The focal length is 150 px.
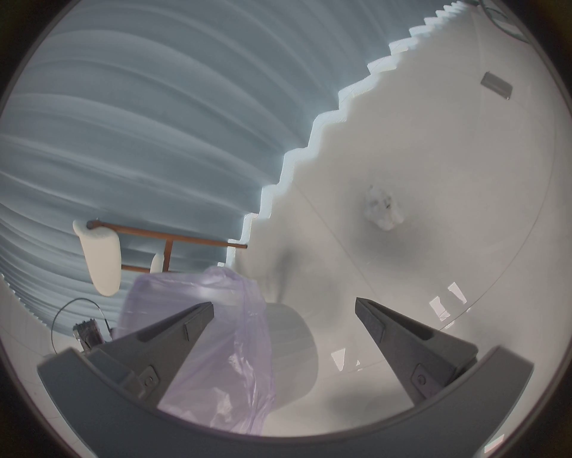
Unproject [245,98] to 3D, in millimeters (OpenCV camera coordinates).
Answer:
(-122, -409, 385)

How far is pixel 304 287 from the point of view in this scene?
508 mm

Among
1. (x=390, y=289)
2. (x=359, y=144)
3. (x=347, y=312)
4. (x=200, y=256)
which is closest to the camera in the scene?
(x=390, y=289)

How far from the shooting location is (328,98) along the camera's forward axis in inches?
18.48

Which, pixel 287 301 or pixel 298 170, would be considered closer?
pixel 287 301

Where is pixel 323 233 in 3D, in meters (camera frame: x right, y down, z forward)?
(0.130, 0.013, 0.500)

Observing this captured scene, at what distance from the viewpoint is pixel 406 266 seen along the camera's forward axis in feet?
1.010

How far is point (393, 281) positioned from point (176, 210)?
840mm

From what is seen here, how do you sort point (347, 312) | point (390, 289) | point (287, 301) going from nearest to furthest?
1. point (390, 289)
2. point (347, 312)
3. point (287, 301)

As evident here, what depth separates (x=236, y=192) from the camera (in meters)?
0.661

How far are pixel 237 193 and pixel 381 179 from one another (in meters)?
0.564

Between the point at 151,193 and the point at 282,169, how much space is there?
60.4 cm

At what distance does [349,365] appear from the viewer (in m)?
0.328

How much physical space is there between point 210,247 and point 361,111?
99.3cm

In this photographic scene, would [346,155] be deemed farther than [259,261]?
No

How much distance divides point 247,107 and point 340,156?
36.8cm

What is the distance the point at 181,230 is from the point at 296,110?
0.724m

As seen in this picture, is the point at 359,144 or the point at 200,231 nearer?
the point at 359,144

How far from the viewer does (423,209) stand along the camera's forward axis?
0.983 ft

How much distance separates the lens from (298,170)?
0.656 m

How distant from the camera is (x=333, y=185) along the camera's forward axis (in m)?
0.509

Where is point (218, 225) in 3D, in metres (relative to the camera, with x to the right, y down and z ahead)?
(-0.340, -0.020, 0.749)

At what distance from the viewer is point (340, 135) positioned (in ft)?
1.709
